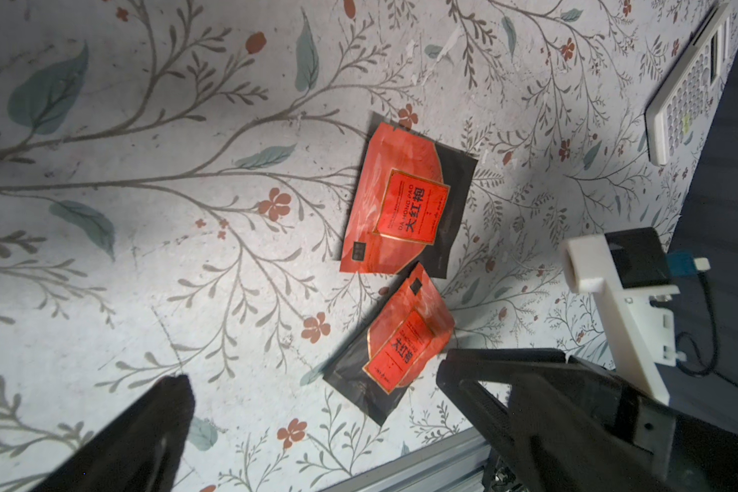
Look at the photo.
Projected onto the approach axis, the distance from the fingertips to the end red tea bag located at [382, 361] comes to 89 mm.
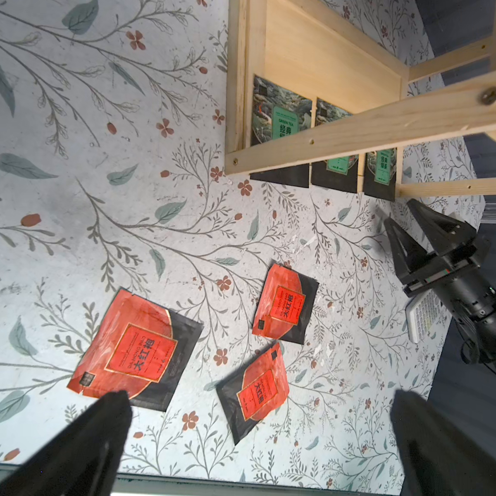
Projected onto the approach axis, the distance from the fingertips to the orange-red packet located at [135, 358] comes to 110 mm.
